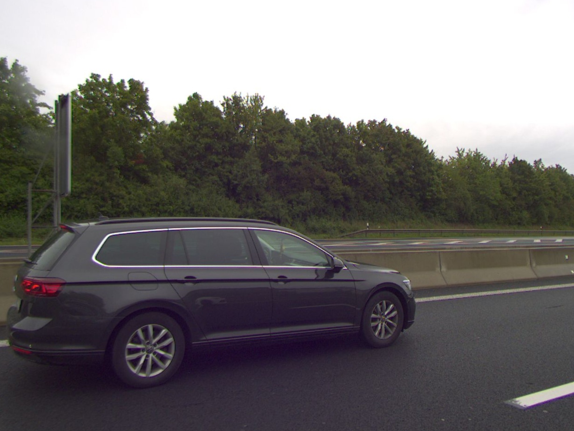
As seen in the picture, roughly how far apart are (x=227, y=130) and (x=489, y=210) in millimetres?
42552

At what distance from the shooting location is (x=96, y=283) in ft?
12.3

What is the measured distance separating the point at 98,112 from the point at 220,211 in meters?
11.8

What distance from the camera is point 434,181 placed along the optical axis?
2285 inches

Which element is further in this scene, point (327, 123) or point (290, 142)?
point (327, 123)

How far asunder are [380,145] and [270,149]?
14811mm

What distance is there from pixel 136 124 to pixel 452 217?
41.8 meters

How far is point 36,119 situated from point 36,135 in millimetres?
3612

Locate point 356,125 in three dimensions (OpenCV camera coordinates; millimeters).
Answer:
(8144, -10171, 53993)

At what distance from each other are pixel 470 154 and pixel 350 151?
31267mm

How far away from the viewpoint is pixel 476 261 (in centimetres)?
1150

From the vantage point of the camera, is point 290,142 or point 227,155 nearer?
point 227,155

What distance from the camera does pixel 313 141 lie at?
46.9 m

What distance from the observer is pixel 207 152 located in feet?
134

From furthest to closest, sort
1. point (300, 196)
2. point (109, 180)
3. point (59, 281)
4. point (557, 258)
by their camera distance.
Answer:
point (300, 196)
point (109, 180)
point (557, 258)
point (59, 281)

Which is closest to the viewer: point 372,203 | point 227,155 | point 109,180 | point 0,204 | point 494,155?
point 0,204

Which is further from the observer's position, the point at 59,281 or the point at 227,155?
the point at 227,155

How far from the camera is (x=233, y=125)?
44211 millimetres

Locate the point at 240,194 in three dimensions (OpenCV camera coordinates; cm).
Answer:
(-403, -175, 3967)

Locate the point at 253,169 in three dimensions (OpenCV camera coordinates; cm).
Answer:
(-298, -379, 3956)

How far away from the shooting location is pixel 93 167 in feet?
113

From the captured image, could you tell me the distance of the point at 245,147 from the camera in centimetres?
4203

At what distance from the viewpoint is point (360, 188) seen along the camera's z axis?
4959 cm
